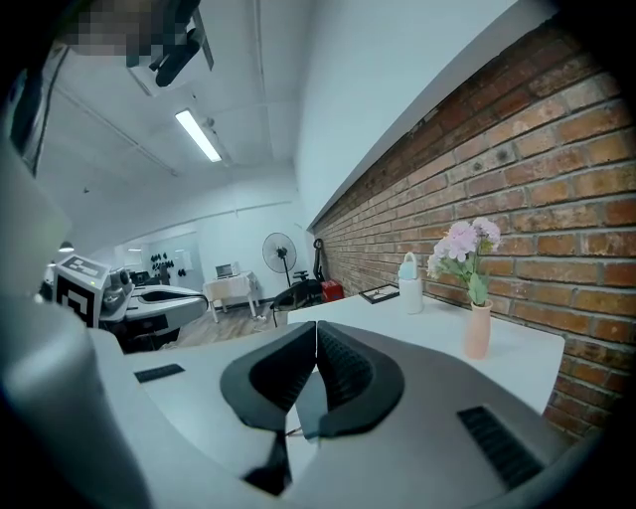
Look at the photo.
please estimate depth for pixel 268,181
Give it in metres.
I'd estimate 3.070 metres.
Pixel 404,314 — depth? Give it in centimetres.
Roughly 48.0 centimetres from the viewpoint.
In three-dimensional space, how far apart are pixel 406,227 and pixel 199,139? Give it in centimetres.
It comes to 290.2 centimetres.
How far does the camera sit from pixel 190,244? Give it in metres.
Pixel 190,244 sits about 2.783 metres away.
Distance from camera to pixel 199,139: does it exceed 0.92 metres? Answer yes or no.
Yes.
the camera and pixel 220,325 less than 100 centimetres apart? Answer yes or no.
No.
